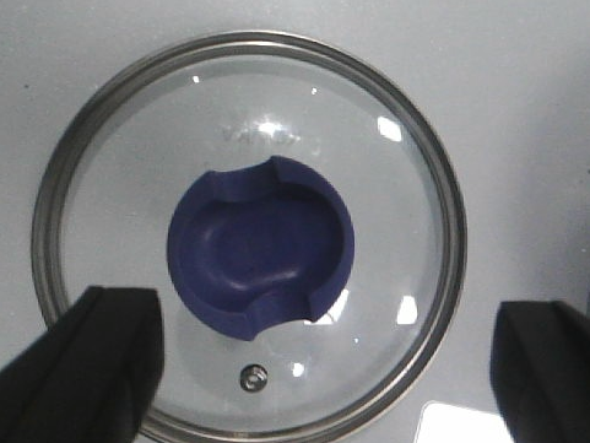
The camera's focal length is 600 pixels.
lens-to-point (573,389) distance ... 8.5 centimeters
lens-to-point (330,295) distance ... 20.0 centimeters
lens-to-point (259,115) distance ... 25.7 centimeters
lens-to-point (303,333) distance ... 25.7 centimeters
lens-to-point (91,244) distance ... 25.2 centimeters
